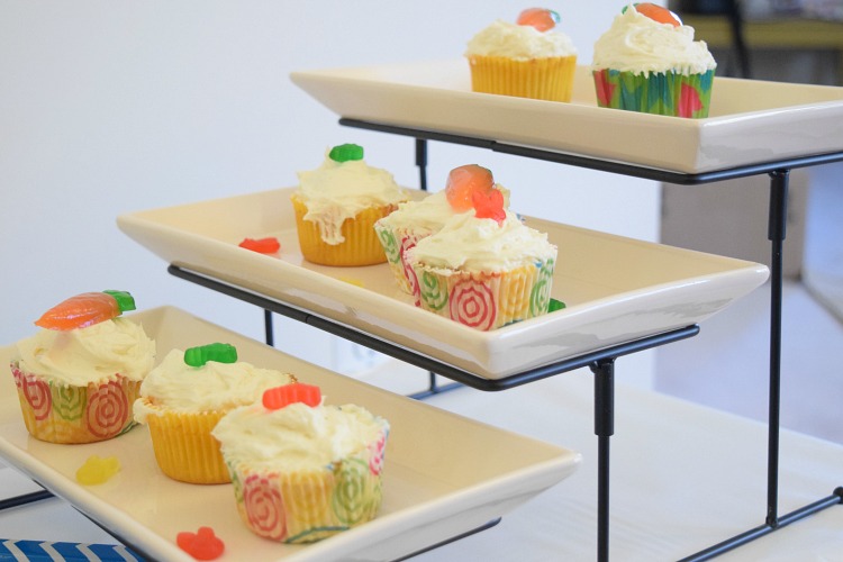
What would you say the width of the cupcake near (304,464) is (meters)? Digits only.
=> 0.071
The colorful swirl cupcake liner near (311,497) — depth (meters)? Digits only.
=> 0.718
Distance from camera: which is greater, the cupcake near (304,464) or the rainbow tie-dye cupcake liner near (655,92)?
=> rainbow tie-dye cupcake liner
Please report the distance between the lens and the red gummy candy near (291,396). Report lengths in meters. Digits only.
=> 0.742
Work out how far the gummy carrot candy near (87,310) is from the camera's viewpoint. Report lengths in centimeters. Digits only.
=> 85.9
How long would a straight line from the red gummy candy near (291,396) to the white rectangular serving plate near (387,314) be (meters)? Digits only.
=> 0.064
